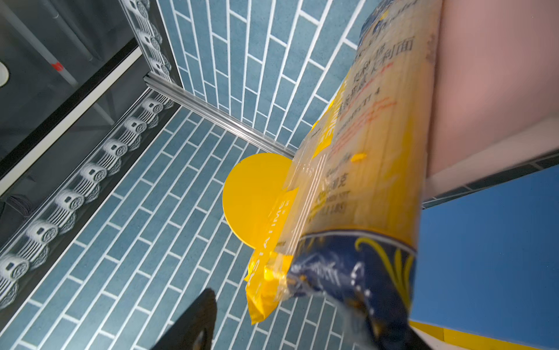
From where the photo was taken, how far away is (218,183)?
60.0 centimetres

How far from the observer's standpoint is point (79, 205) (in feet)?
1.62

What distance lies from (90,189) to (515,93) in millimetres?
733

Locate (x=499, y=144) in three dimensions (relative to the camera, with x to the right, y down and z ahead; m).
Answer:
(0.072, -0.012, 0.066)

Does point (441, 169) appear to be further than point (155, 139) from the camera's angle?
No

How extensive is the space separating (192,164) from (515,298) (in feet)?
2.26

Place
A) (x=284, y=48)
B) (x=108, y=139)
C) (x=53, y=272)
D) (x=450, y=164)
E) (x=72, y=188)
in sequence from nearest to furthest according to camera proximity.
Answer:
(x=450, y=164) → (x=284, y=48) → (x=53, y=272) → (x=72, y=188) → (x=108, y=139)

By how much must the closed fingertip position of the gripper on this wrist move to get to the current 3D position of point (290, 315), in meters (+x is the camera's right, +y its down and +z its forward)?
(0.017, 0.289, 0.450)

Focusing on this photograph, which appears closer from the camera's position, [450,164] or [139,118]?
[450,164]

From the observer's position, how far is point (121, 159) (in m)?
0.55

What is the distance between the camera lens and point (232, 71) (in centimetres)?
47.8

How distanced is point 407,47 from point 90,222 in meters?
0.69

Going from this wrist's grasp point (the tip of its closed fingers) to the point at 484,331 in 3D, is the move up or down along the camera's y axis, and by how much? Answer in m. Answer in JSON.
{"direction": "down", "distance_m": 0.127}

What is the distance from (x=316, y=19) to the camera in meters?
0.32

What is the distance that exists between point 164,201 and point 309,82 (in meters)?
0.48

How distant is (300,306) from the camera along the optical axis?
556 mm

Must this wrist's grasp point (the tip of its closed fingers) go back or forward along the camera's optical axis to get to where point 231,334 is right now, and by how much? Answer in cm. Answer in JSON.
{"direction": "back", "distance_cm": 3.0}

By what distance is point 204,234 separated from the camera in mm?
549

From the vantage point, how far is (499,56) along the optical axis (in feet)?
0.27

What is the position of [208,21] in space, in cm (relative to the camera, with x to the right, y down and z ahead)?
(-15.3, -30.2, 39.3)

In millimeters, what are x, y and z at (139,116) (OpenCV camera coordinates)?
(-440, -189, 597)

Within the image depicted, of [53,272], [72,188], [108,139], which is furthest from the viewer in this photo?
[108,139]

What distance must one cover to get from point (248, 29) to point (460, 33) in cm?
36.8

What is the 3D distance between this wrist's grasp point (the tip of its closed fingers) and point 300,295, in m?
0.01

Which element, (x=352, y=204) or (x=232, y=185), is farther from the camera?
(x=232, y=185)

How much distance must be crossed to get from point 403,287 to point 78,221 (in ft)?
2.27

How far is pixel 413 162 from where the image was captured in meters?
0.08
